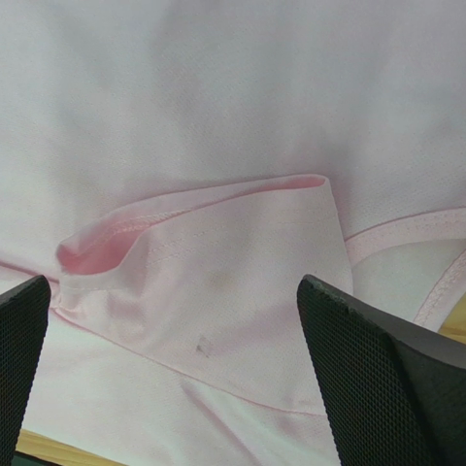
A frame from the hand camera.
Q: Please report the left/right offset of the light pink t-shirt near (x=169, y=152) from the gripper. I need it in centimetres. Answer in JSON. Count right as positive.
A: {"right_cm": -0.4}
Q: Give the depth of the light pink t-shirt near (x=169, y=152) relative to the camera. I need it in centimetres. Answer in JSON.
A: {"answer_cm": 21.6}
